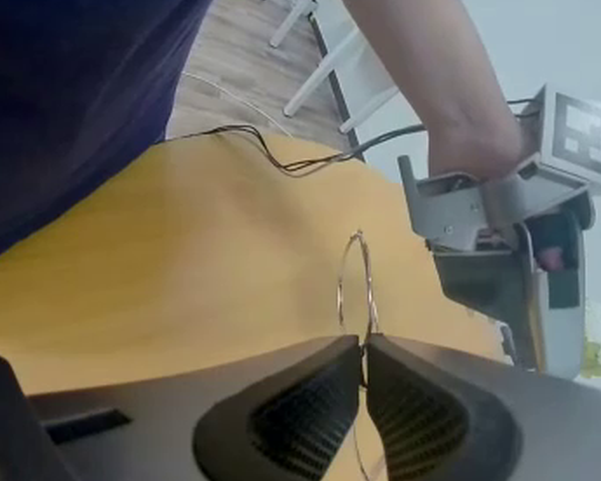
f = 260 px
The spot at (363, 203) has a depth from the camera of 0.48 m.
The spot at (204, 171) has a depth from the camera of 0.33 m.
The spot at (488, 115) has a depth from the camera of 0.13 m.
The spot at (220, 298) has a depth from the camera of 0.29 m.
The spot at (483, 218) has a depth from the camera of 0.14 m.
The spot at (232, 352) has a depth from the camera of 0.28 m.
